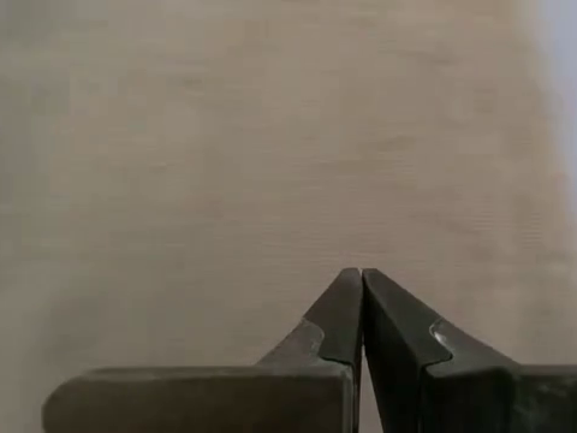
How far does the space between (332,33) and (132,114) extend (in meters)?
0.102

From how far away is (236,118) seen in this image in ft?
0.562

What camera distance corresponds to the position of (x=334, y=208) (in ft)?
0.523

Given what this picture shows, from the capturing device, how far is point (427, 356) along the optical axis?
5.9 cm

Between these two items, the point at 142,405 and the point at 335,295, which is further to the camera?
the point at 335,295

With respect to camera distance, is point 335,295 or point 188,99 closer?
point 335,295

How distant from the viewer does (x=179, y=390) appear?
3.6 cm

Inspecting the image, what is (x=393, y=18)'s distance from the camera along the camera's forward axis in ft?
0.654

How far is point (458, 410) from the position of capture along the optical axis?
0.045 m

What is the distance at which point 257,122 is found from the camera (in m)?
0.171

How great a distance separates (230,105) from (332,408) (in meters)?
0.155

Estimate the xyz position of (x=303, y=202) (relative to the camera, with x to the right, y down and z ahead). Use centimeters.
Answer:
(0.6, -0.6, 15.9)

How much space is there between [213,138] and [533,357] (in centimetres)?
15.6

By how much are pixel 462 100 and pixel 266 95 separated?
9.6 cm

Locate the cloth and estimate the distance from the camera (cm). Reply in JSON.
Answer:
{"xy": [236, 181], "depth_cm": 16.1}

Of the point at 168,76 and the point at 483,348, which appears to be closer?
the point at 483,348

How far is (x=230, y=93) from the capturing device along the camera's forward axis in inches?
6.91

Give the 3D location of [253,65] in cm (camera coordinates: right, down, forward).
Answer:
(-1.6, -7.0, 18.2)
